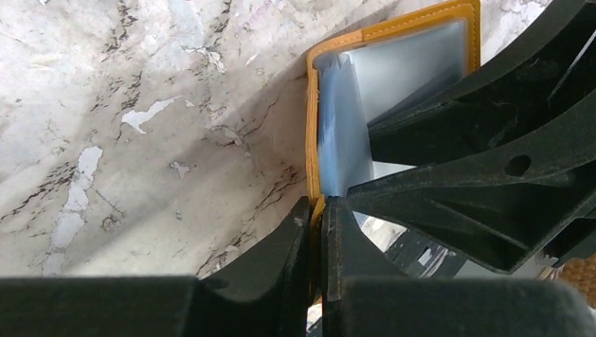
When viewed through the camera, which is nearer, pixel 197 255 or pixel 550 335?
pixel 550 335

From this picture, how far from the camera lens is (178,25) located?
0.140 meters

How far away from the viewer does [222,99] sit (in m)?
0.161

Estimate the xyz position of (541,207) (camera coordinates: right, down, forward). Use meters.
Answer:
(0.093, 0.015, 0.149)

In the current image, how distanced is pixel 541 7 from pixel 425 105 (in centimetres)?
23.2

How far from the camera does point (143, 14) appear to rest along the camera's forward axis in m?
0.131

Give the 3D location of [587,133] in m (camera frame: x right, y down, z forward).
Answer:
(0.086, -0.010, 0.113)

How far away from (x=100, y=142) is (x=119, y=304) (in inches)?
4.58

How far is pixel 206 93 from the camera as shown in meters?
0.155

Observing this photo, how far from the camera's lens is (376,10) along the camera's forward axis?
0.647ft

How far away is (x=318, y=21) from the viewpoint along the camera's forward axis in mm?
177

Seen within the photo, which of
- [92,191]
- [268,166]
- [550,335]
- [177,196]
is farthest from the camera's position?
[268,166]

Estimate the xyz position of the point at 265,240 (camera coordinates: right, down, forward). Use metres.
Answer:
(-0.007, 0.017, 0.101)

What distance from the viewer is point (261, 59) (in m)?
0.165

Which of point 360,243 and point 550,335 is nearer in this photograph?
point 550,335

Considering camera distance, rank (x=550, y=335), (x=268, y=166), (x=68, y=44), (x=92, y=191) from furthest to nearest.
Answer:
(x=268, y=166)
(x=92, y=191)
(x=68, y=44)
(x=550, y=335)

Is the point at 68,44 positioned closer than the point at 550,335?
No

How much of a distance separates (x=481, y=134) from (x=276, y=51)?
0.102m

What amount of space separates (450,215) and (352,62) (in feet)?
0.262

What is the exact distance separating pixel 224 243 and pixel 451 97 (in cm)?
12.0

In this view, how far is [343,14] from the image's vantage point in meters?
0.184

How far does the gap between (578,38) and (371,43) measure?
8.2cm

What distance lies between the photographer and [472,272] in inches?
16.61
